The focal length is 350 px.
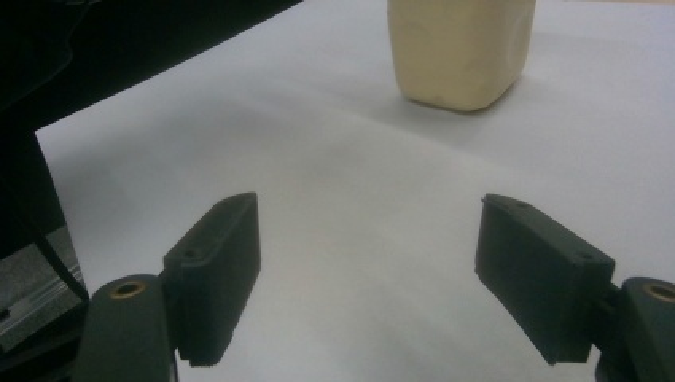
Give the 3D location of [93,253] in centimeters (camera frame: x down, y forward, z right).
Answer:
(4.4, 24.2, -17.2)

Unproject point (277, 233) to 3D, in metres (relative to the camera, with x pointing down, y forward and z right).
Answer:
(0.027, 0.218, -0.037)

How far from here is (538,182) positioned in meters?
0.201

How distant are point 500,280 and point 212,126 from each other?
0.311 m

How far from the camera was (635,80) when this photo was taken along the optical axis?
24.7cm

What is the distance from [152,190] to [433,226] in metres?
0.225

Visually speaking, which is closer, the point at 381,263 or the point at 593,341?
the point at 593,341

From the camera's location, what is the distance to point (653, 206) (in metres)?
0.173

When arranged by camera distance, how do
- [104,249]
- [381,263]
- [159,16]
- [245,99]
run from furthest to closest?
[159,16] → [245,99] → [104,249] → [381,263]

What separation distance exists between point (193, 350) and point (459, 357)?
116mm

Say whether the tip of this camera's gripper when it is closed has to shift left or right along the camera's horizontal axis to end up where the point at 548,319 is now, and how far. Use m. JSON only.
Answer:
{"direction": "right", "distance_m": 0.036}

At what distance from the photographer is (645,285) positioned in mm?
64

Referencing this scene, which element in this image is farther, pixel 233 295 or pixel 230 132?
pixel 230 132

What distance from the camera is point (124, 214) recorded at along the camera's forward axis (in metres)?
0.267

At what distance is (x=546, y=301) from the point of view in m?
0.073

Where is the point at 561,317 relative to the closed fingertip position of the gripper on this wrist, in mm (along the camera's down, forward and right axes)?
(19, -43, 36)

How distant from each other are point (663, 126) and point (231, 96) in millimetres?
363

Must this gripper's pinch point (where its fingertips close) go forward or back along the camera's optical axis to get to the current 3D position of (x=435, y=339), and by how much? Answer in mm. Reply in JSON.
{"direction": "forward", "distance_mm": 39}

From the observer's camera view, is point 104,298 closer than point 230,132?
Yes

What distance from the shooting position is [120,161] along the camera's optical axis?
329 millimetres

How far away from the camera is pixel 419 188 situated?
218mm

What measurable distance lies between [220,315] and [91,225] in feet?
0.846

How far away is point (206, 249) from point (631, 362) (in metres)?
0.078

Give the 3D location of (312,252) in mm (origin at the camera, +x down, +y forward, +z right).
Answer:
(36, 201, -14)

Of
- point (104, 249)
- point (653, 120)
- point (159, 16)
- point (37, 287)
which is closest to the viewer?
point (653, 120)

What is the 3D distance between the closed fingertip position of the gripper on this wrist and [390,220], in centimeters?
9.6

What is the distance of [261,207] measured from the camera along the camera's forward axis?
238mm
